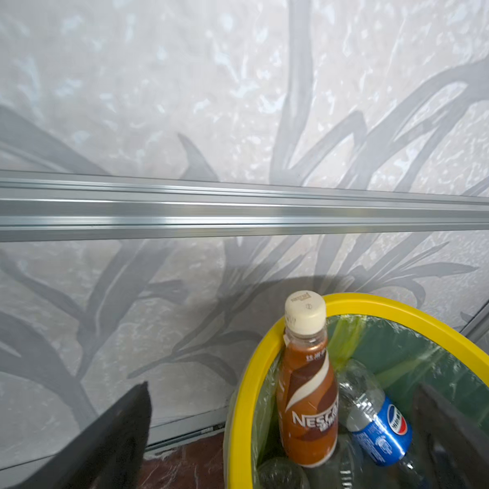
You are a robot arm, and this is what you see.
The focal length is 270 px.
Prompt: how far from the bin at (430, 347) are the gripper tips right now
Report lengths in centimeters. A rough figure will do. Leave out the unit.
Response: 26

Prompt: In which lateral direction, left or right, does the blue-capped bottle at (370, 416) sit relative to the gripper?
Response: right

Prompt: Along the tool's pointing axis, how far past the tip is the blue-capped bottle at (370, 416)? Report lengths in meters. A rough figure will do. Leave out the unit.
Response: 0.12

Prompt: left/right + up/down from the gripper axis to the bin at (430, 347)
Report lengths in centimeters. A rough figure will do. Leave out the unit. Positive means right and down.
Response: (16, 14)

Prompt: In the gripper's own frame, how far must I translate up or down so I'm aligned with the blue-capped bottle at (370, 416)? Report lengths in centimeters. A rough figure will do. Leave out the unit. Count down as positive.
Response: 19

